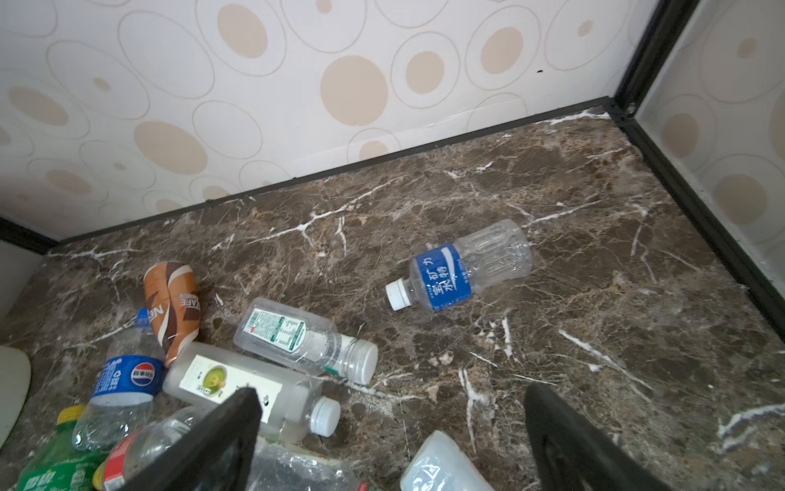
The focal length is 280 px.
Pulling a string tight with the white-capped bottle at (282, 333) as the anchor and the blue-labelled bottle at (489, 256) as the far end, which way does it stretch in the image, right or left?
right
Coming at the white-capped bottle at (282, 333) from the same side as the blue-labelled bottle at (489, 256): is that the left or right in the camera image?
right
